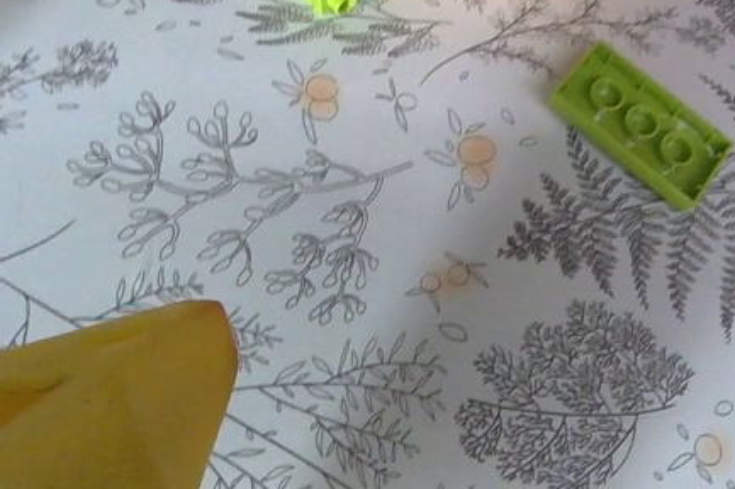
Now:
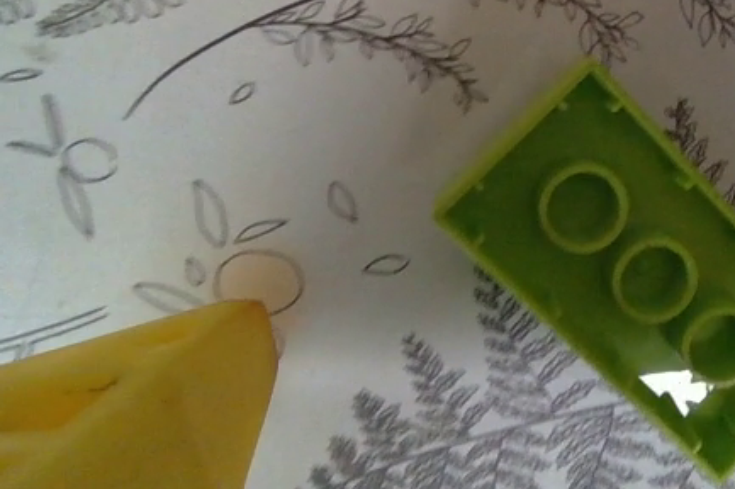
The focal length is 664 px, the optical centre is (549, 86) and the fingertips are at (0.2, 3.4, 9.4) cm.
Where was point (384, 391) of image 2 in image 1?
[535, 199]
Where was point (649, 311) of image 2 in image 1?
[643, 134]
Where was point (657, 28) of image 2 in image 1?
[619, 48]
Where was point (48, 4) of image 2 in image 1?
[391, 46]
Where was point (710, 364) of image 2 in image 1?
[674, 156]
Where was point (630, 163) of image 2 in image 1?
[622, 78]
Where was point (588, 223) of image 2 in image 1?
[611, 101]
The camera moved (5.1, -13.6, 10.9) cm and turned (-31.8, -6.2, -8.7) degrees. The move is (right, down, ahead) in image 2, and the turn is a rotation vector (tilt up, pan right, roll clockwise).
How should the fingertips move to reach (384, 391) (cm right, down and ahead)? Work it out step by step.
Same point in image 1: (535, 199)
Lens distortion: small
Without the rotation = (535, 199) rotated by (31.8, 6.2, 8.7) degrees = (622, -181)
Disparity in y = -181 − 391 = -572 px
Pixels from centre = -181 − 86 = -267 px
Depth = (focal length × move down − pixels from centre × move ahead) ÷ disparity = (664 × (-13.6) − (-267) × 10.9) ÷ (-572) = (-9030.4 − (-2910.3)) ÷ (-572) = -6120.1 ÷ (-572) = 10.7 cm
Right of the camera = (x − centre x) × depth ÷ focal length = (384 − 549) × 10.7 ÷ 664 = -2.7 cm
Down from the camera = (y − centre y) × depth ÷ focal length = (391 − 86) × 10.7 ÷ 664 = 4.9 cm
Offset = (right, down, depth) − fingertips = (-2.7, 4.9, 10.7) − (0.2, 3.4, 9.4) = (-2.9, 1.5, 1.3) cm
Would the fingertips close on that exact spot? no
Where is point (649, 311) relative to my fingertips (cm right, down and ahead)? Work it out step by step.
Same point in image 1: (643, 134)
Lens distortion: small
Without the rotation = (643, 134) rotated by (31.8, 6.2, 8.7) degrees = (757, -241)
Disparity in y = -241 − 311 = -552 px
Pixels from centre = -241 − 86 = -327 px
Depth = (focal length × move down − pixels from centre × move ahead) ÷ disparity = (664 × (-13.6) − (-327) × 10.9) ÷ (-552) = (-9030.4 − (-3564.3)) ÷ (-552) = -5466.1 ÷ (-552) = 9.9 cm
Right of the camera = (x − centre x) × depth ÷ focal length = (649 − 549) × 9.9 ÷ 664 = 1.5 cm
Down from the camera = (y − centre y) × depth ÷ focal length = (311 − 86) × 9.9 ÷ 664 = 3.4 cm
Offset = (right, down, depth) − fingertips = (1.5, 3.4, 9.9) − (0.2, 3.4, 9.4) = (1.3, 0.0, 0.5) cm
Would the fingertips close on that exact spot? maybe
